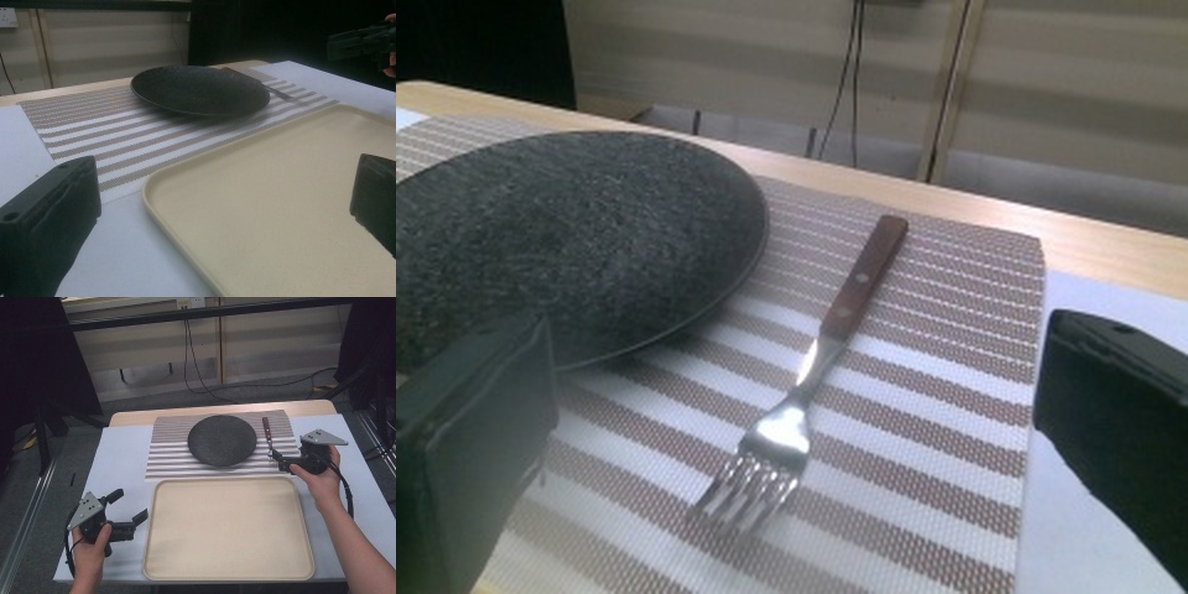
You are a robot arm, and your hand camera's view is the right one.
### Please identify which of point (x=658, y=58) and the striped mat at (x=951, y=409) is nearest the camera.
The striped mat at (x=951, y=409).

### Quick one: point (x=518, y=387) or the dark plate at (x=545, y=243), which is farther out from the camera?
The dark plate at (x=545, y=243).

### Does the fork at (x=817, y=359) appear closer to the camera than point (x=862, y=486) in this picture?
No.

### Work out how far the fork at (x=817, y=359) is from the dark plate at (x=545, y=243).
~15.0 centimeters.

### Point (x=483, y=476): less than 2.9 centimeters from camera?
No.

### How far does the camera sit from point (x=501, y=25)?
~96.6 centimeters.

